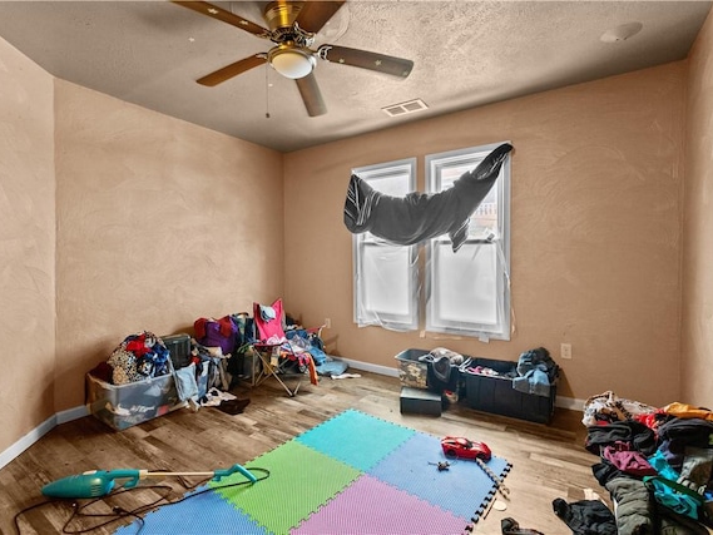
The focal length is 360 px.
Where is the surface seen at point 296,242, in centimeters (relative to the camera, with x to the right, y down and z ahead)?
(-77, -32, 452)

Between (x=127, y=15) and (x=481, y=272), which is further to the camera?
(x=481, y=272)

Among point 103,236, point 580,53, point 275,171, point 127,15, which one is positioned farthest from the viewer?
point 275,171

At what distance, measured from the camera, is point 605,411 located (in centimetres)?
241

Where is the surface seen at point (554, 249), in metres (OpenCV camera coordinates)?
(1.62, -0.14, 2.98)

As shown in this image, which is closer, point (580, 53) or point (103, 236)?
point (580, 53)

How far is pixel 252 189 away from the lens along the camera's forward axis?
4.17 metres

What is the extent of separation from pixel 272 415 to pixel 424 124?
9.93ft

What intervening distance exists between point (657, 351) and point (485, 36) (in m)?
2.49

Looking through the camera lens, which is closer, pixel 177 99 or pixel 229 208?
pixel 177 99

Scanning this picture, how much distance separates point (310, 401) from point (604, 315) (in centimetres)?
250

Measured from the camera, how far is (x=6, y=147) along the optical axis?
2.17 metres

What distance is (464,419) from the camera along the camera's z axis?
9.28ft

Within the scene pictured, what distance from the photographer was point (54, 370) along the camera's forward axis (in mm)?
2575

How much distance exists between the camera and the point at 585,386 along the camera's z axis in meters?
2.88

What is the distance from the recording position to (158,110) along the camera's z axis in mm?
3202

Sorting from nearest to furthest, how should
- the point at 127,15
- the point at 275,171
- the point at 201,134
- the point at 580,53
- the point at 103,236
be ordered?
the point at 127,15, the point at 580,53, the point at 103,236, the point at 201,134, the point at 275,171

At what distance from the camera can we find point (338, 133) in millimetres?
3885

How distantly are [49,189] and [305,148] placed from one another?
2.61m

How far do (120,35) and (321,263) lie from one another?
2772 millimetres

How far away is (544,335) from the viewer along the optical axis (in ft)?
9.98

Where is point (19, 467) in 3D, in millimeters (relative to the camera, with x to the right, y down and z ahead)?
(-2040, 1214, 2089)

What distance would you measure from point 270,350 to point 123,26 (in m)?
2.60
